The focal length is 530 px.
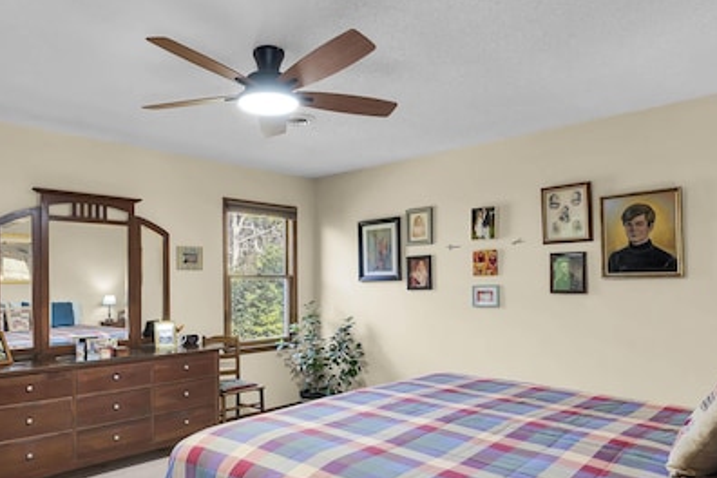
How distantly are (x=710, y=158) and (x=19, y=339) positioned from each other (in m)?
4.84

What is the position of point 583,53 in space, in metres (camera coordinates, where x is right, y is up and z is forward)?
(1.13, 0.93, 2.90)

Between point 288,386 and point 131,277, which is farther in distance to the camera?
point 288,386

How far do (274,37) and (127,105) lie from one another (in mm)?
1404

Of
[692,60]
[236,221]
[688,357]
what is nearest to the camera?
[692,60]

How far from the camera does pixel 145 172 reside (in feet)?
14.6

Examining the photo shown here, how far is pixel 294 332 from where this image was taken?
546cm

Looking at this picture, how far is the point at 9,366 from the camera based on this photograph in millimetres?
3210

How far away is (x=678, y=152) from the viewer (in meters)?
3.74

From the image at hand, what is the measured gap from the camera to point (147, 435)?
3731 mm

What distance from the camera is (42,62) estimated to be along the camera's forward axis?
266cm

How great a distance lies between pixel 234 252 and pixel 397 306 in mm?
1688

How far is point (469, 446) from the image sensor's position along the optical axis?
1997mm

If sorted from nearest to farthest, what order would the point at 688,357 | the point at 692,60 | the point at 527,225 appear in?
the point at 692,60 < the point at 688,357 < the point at 527,225

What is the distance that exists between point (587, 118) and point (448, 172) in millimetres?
1202

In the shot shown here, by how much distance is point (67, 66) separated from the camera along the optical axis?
107 inches

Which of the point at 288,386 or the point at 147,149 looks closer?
the point at 147,149

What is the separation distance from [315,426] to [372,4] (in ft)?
5.91

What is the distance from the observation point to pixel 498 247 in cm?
452

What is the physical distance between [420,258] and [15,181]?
3.39 meters

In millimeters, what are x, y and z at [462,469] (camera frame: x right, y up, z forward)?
(339, -771, 1749)

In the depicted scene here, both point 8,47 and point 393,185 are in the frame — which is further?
point 393,185

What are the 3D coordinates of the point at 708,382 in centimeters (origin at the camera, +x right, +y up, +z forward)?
(221, -93, 356)
